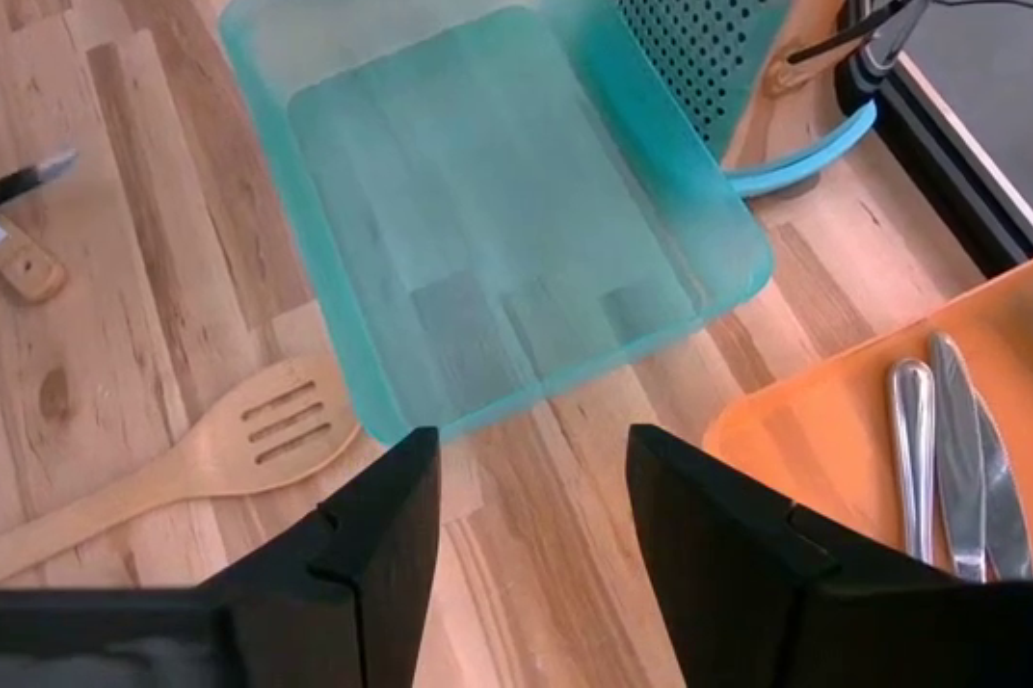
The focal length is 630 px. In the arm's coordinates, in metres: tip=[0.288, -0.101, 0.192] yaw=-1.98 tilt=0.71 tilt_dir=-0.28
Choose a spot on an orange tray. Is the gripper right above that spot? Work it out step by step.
Orange tray: pixel (858, 457)
Going straight down, the gripper lands at: (552, 521)
Gap right in the image ≈ 0.147 m
Gap up in the image ≈ 0.029 m
Image right, in the arm's axes = (cos(yaw), sin(yaw)) = (cos(-1.98), sin(-1.98)) = (-0.398, -0.917)
Image up, in the arm's axes = (-sin(yaw), cos(yaw)) = (0.917, -0.398)
Move = gap right × image right + gap up × image up = 0.147 × (-0.398, -0.917) + 0.029 × (0.917, -0.398) = (-0.032, -0.146) m
Goal = tip + move = (0.288, -0.101) + (-0.032, -0.146) = (0.256, -0.247) m
Length of the move = √((-0.032)² + (-0.146)²) = 0.149 m
Lined up (within 0.02 m)? 0.149 ≥ 0.02, so no
